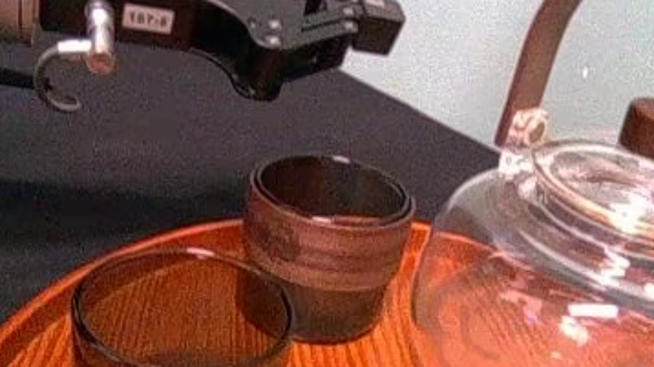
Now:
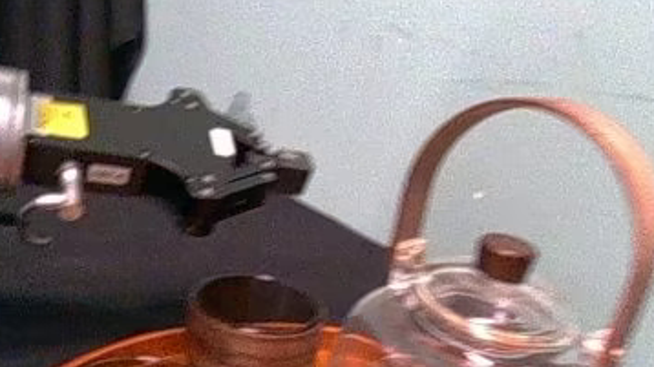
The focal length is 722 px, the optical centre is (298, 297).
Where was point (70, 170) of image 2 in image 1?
[98, 10]
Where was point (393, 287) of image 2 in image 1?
[504, 170]
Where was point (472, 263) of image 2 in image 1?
[611, 140]
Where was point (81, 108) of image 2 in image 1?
out of view
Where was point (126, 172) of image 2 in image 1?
[170, 16]
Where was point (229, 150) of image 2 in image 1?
out of view
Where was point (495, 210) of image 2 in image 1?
[605, 89]
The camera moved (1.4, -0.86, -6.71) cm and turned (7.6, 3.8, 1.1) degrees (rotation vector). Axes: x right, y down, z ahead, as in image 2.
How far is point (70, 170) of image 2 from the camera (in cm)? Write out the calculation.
Same point in image 1: (98, 10)
Lens distortion: small
Without the rotation = (98, 10) rotated by (-7.6, -3.8, -1.1) degrees = (51, 116)
Disparity in y = 116 - 170 = -54 px
Pixels from centre = 116 - 297 = -181 px
Depth = (focal length * move down - pixels from centre * move ahead) / disparity = (722 * (-0.86) - (-181) * (-6.71)) / (-54) = (-620.92 - 1214.51) / (-54) = -1835.43 / (-54) = 34.0 cm
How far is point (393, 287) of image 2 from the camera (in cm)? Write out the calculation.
Same point in image 1: (504, 170)
Lens distortion: small
Without the rotation = (504, 170) rotated by (-7.6, -3.8, -1.1) degrees = (449, 265)
Disparity in x = 449 - 393 = 56 px
Pixels from centre = 449 - 298 = 151 px
Depth = (focal length * move right - pixels from centre * move ahead) / disparity = (722 * 1.4 - 151 * (-6.71)) / 56 = (1010.8 - (-1013.21)) / 56 = 2024.01 / 56 = 36.1 cm
